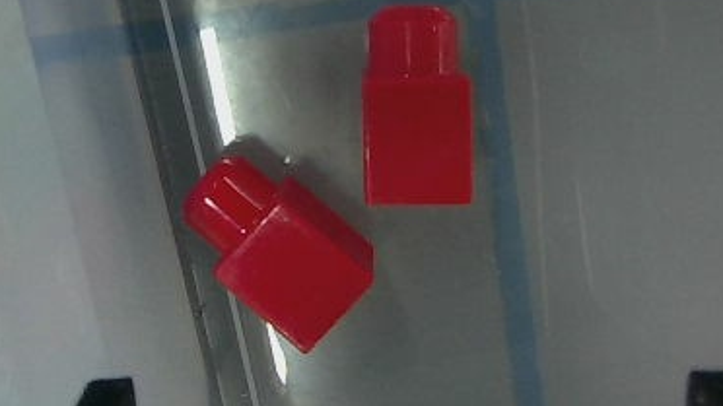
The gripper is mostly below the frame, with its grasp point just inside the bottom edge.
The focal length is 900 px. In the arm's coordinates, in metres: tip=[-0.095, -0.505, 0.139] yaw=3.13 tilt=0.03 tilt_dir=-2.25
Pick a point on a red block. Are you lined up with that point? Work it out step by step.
Red block: at (294, 261)
Where the gripper would land: (368, 210)
Offset right in the image: about -0.023 m
Offset up in the image: about -0.005 m
Image right, in the arm's axes = (cos(yaw), sin(yaw)) = (cos(3.13), sin(3.13)) = (-1.000, 0.012)
Image up, in the arm's axes = (-sin(yaw), cos(yaw)) = (-0.012, -1.000)
Move = offset right * image right + offset up * image up = -0.023 * (-1.000, 0.012) + (-0.005) * (-0.012, -1.000) = (0.023, 0.005) m
New position = tip + move = (-0.095, -0.505) + (0.023, 0.005) = (-0.072, -0.500) m
Length of the move = sqrt(0.023^2 + 0.005^2) = 0.024 m
Lined up (within 0.02 m)? 0.024 >= 0.02, so no
